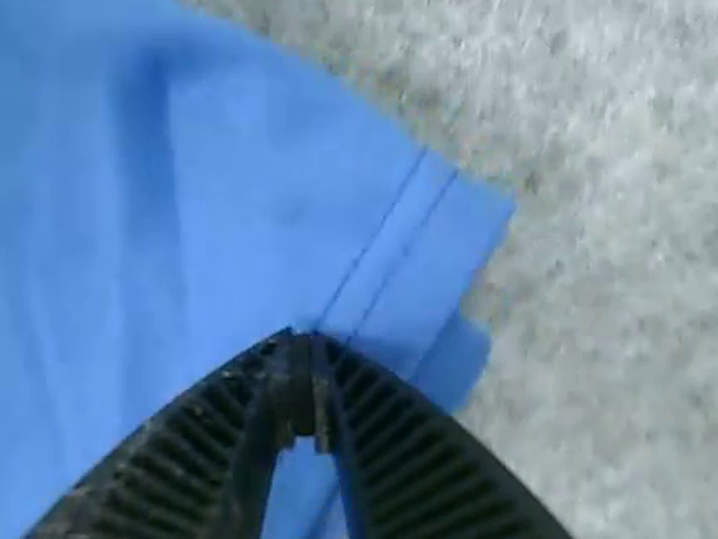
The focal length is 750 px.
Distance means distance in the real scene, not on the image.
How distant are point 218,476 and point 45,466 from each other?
0.272ft

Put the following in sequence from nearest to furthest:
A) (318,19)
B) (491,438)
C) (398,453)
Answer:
(398,453), (318,19), (491,438)

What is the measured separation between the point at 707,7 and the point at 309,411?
105 millimetres

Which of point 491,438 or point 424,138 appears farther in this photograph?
point 491,438

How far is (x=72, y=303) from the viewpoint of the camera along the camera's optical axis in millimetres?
152

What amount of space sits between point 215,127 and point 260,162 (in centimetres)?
1.1

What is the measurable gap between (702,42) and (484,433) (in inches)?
3.64

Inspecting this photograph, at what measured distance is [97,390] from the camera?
0.514 ft

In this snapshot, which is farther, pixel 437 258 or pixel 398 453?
pixel 437 258

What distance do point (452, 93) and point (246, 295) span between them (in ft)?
0.19

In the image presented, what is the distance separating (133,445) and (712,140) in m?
0.12

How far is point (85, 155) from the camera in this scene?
143 mm

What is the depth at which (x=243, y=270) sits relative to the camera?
0.494ft

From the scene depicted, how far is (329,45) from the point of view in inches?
5.61

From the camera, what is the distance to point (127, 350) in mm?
155

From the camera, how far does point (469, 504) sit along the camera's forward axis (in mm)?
92

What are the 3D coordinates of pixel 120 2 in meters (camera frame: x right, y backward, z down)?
(-0.043, -0.134, -0.048)

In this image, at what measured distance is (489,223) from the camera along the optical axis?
0.480 ft

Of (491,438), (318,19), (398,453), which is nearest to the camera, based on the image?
(398,453)

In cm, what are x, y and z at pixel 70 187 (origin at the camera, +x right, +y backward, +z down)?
(-5.6, -14.5, -1.6)

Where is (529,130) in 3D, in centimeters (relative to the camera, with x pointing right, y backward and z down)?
(3.3, -15.0, -2.7)

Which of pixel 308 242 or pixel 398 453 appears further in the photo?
pixel 308 242

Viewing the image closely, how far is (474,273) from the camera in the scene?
149 mm
